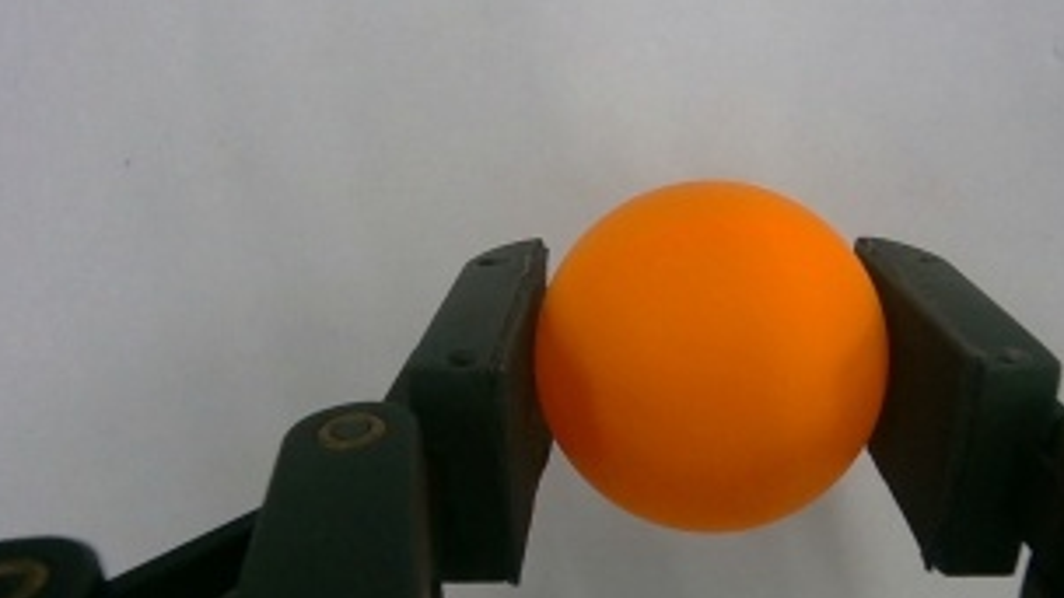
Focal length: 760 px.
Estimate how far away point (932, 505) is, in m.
0.083
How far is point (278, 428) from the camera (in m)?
0.149
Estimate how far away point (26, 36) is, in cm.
15.5
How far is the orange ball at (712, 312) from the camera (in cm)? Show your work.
True size: about 4.3 cm
Opposite edges: (712, 183), (712, 529)
Size in pixels = 529 - 183 = 346 px
Depth = focal length * true size / size in pixels = 760 * 4.3 / 346 = 9.4 cm
